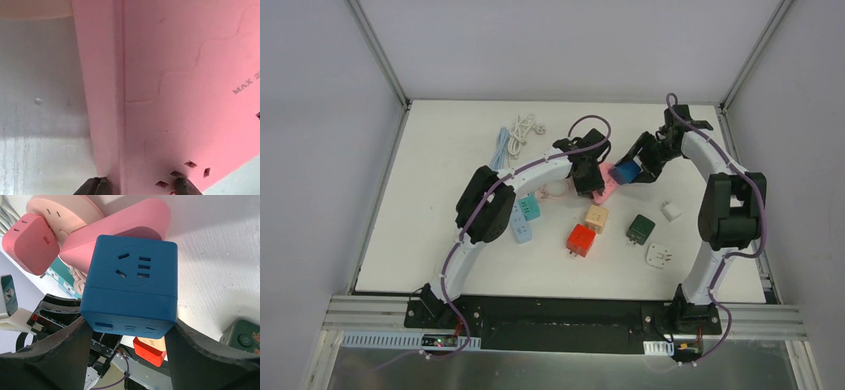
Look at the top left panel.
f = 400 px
What is the distance between the point at (34, 85) and the socket at (211, 33), measured point to point?
Options: 30 centimetres | 7 centimetres | 11 centimetres | 19 centimetres
7 centimetres
Depth reading at the point at (34, 85)?
Options: 14 centimetres | 62 centimetres | 38 centimetres | 23 centimetres
14 centimetres
how far is the point at (15, 165) from the point at (111, 150) in real life
Options: 5 centimetres | 3 centimetres | 10 centimetres | 18 centimetres
5 centimetres
